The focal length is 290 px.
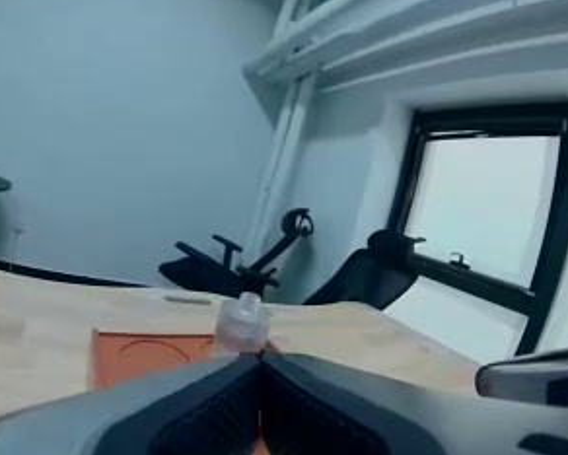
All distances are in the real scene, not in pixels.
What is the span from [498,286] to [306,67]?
1.74m

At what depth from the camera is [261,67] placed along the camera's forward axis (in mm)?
2085

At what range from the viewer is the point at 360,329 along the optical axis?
810mm

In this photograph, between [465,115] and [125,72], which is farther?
[125,72]

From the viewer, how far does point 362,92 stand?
1.78 m

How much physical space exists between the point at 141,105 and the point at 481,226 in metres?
2.24

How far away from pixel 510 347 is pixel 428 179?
3.227 ft

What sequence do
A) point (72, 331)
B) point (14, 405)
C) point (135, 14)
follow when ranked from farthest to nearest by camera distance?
1. point (135, 14)
2. point (72, 331)
3. point (14, 405)

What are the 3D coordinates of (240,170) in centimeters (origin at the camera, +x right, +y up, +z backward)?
(-35.5, 47.2, -235.9)

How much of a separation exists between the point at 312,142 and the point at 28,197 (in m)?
2.08

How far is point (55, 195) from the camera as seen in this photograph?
1.67 m

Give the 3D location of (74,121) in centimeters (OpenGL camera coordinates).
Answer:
(-141.3, 71.9, -163.0)

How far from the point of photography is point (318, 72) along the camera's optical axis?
6.367 ft

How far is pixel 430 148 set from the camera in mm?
1674

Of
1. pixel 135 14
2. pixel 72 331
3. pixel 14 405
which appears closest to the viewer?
pixel 14 405

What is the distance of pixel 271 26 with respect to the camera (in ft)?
7.30

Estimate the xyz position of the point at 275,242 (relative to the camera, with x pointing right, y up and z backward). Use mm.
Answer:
(-60, -104, -2082)

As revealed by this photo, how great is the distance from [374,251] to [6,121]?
2.41m

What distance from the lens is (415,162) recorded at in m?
1.69

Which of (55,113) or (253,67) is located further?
(253,67)

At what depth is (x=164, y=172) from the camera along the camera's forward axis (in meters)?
2.05

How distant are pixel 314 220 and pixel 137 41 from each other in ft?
5.91

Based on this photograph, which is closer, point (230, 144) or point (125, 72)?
point (125, 72)
